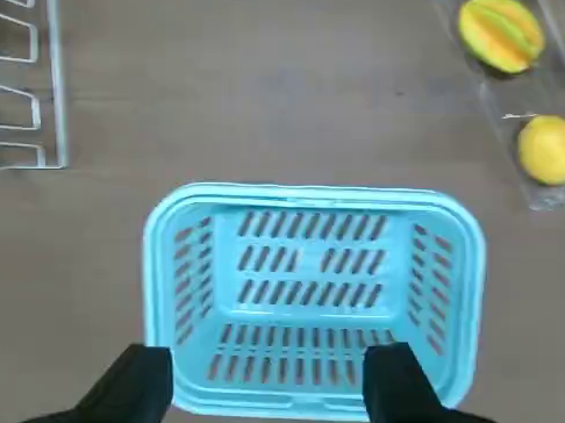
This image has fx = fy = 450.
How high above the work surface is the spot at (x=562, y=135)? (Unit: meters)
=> 0.053
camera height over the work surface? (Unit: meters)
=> 0.592
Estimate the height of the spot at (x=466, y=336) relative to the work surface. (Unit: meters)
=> 0.177
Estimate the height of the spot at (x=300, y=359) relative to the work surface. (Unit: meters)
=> 0.097
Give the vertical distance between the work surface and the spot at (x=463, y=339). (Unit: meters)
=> 0.176
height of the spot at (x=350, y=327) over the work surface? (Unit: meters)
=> 0.017
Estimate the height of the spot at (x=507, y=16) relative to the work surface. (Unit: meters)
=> 0.058
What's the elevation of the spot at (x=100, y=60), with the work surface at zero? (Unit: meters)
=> 0.000
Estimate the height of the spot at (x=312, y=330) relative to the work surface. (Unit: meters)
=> 0.026
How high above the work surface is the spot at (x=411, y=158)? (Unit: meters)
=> 0.000
